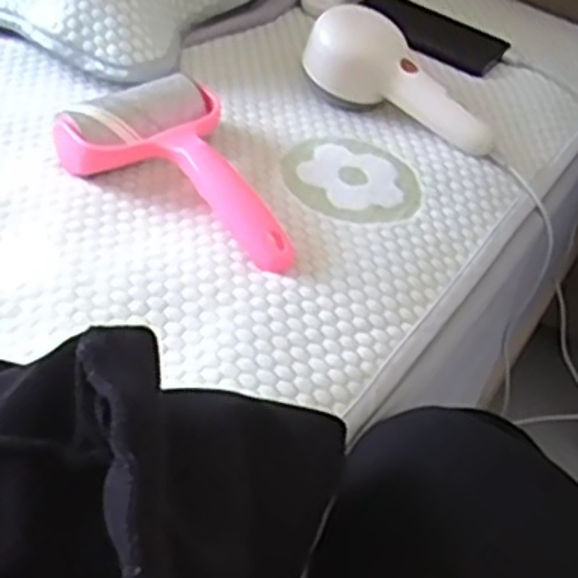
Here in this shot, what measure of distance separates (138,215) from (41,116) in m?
0.147

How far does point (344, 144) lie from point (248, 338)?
0.230 metres

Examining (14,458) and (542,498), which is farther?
(542,498)

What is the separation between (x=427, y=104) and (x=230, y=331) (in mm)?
279

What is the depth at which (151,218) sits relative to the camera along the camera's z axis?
58.0 centimetres

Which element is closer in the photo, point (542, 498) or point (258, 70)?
point (542, 498)

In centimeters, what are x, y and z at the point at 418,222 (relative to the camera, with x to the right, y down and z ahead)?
(9.3, -4.7, 61.1)

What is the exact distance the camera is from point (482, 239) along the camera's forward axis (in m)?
0.620

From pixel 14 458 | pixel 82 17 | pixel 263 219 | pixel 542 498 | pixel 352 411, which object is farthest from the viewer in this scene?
pixel 82 17

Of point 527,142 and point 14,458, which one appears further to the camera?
point 527,142

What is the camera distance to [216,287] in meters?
0.531

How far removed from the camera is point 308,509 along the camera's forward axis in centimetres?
35.8

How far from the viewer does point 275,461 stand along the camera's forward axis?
0.367m

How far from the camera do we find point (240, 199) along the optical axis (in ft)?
1.837

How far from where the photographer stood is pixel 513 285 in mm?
703

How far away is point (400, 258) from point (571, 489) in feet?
0.638

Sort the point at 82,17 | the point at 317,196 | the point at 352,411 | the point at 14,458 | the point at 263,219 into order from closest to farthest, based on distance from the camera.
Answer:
the point at 14,458, the point at 352,411, the point at 263,219, the point at 317,196, the point at 82,17

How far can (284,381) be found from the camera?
1.591ft

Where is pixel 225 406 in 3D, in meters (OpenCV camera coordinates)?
(-0.028, 0.052, 0.377)

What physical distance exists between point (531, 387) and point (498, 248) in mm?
577

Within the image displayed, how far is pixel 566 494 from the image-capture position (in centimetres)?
44.6

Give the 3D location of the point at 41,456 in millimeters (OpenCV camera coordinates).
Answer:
(-88, 59, 304)

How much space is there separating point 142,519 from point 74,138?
41.4 centimetres
